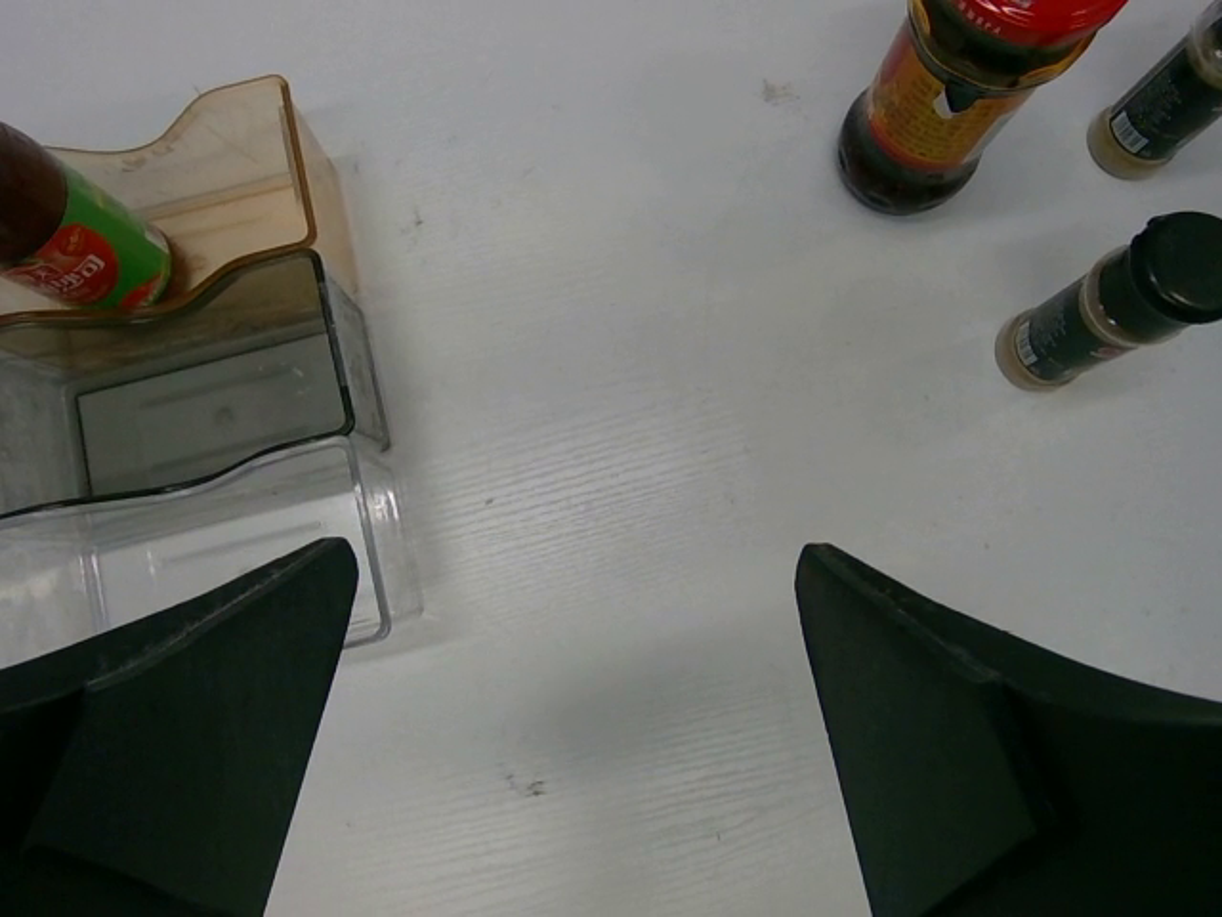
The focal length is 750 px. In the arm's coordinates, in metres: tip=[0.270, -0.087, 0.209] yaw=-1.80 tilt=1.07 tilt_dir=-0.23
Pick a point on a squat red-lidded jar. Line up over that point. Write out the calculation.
Squat red-lidded jar: pixel (949, 106)
Where the gripper would land: (591, 586)
Gap right in the picture ~ 0.137 m
Gap up in the picture ~ 0.178 m
Picture right, in the arm's axes = (cos(yaw), sin(yaw)) = (cos(-1.80), sin(-1.80)) = (-0.227, -0.974)
Picture up, in the arm's axes = (-sin(yaw), cos(yaw)) = (0.974, -0.227)
Move = gap right * picture right + gap up * picture up = 0.137 * (-0.227, -0.974) + 0.178 * (0.974, -0.227) = (0.142, -0.174) m
Target = tip + move = (0.270, -0.087) + (0.142, -0.174) = (0.412, -0.261) m
Length of the move = sqrt(0.142**2 + (-0.174)**2) = 0.225 m
Lined up to begin with (within 0.02 m)? 0.225 >= 0.02, so no
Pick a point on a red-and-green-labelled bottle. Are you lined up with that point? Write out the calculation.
Red-and-green-labelled bottle: pixel (73, 241)
Where the gripper would land: (591, 586)
Gap right in the picture ~ -0.203 m
Gap up in the picture ~ 0.130 m
Picture right, in the arm's axes = (cos(yaw), sin(yaw)) = (cos(-1.80), sin(-1.80)) = (-0.227, -0.974)
Picture up, in the arm's axes = (-sin(yaw), cos(yaw)) = (0.974, -0.227)
Move = gap right * picture right + gap up * picture up = -0.203 * (-0.227, -0.974) + 0.130 * (0.974, -0.227) = (0.173, 0.168) m
Target = tip + move = (0.270, -0.087) + (0.173, 0.168) = (0.443, 0.081) m
Length of the move = sqrt(0.173**2 + 0.168**2) = 0.241 m
Lined up (within 0.02 m)? 0.241 >= 0.02, so no
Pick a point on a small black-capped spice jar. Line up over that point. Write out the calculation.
Small black-capped spice jar: pixel (1104, 310)
Where the gripper would land: (591, 586)
Gap right in the picture ~ 0.193 m
Gap up in the picture ~ 0.100 m
Picture right, in the arm's axes = (cos(yaw), sin(yaw)) = (cos(-1.80), sin(-1.80)) = (-0.227, -0.974)
Picture up, in the arm's axes = (-sin(yaw), cos(yaw)) = (0.974, -0.227)
Move = gap right * picture right + gap up * picture up = 0.193 * (-0.227, -0.974) + 0.100 * (0.974, -0.227) = (0.054, -0.211) m
Target = tip + move = (0.270, -0.087) + (0.054, -0.211) = (0.324, -0.298) m
Length of the move = sqrt(0.054**2 + (-0.211)**2) = 0.218 m
Lined up to begin with (within 0.02 m)? 0.218 >= 0.02, so no
